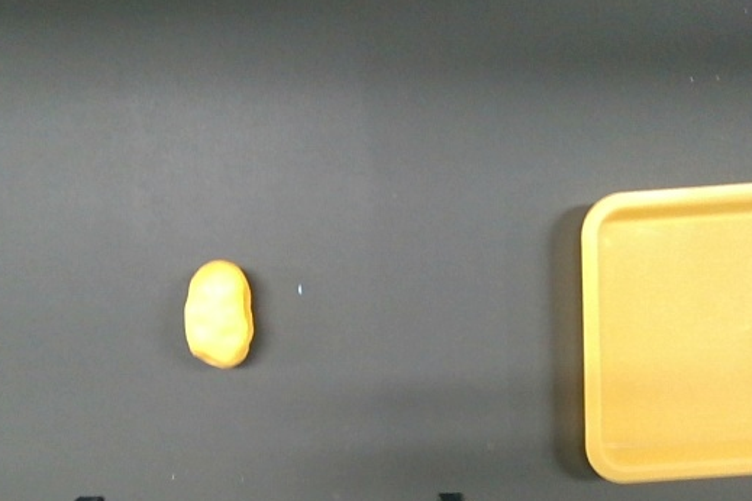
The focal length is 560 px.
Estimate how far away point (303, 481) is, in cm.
54.3
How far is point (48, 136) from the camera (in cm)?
51.3
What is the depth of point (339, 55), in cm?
50.5
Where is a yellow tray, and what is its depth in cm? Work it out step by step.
Location: (673, 258)
Endpoints: (675, 190), (675, 478)
Span in pixels = 478 − 190 = 288 px
Actual span ≈ 26.2 cm
Depth = focal length × actual span ÷ span in pixels = 560 × 26.2 ÷ 288 = 50.9 cm
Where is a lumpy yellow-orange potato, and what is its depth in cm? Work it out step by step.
Location: (219, 304)
Endpoints: (218, 261), (218, 367)
Span in pixels = 367 − 261 = 106 px
Actual span ≈ 9.4 cm
Depth = focal length × actual span ÷ span in pixels = 560 × 9.4 ÷ 106 = 49.7 cm
